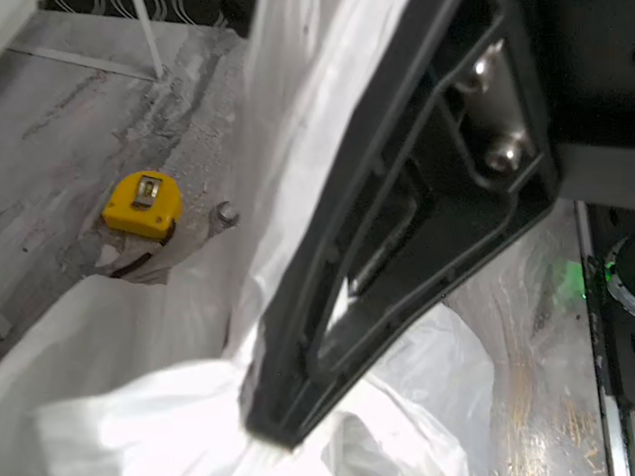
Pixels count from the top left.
<question>Say the depth of the tape measure. Report lengths in cm. Tell me briefly.</question>
<answer>The camera sees the tape measure at a depth of 44.2 cm.</answer>
<question>how wide the tape measure is? Report lengths in cm. Tell me briefly.</question>
<answer>The span of the tape measure from edge to edge is 6.2 cm.</answer>
